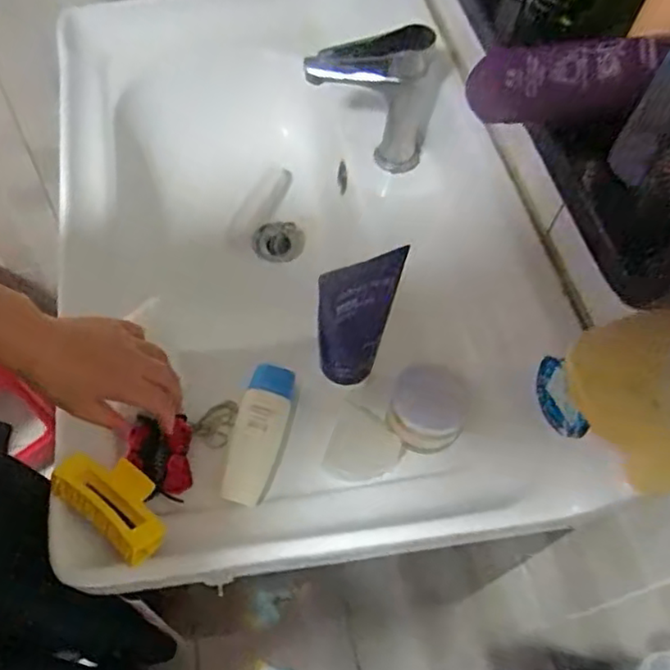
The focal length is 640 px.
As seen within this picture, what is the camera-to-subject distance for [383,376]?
669 mm

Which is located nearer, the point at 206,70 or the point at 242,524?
the point at 242,524

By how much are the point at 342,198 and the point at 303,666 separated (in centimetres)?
84.4

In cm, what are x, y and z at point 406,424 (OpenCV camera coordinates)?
(5.4, 7.9, 57.1)

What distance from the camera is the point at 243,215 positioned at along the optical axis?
873 mm

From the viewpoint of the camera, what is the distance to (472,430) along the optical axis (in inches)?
24.08

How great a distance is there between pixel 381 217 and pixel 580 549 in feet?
1.393

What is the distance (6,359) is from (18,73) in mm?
698

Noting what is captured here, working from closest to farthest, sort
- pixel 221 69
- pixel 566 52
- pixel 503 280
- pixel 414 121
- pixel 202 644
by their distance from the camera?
1. pixel 566 52
2. pixel 503 280
3. pixel 414 121
4. pixel 221 69
5. pixel 202 644

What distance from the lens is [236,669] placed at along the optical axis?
44.62 inches

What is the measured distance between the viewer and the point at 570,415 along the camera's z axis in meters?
0.562

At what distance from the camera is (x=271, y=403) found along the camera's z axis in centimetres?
58.8

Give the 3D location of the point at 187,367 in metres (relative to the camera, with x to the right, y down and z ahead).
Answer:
(-0.158, 0.034, 0.638)

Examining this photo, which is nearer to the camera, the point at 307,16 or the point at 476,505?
the point at 476,505

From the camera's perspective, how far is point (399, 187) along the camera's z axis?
79.0cm

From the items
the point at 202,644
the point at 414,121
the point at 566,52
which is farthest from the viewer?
the point at 202,644

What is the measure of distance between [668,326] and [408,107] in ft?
1.355

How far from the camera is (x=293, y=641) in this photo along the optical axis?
1.161 meters

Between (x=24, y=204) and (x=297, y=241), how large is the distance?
52.7 cm

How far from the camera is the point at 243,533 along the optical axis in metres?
0.520

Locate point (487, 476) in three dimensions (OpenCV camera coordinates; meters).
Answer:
(0.123, 0.123, 0.580)

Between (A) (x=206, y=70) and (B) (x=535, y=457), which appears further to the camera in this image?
(A) (x=206, y=70)

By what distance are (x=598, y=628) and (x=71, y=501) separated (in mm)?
491
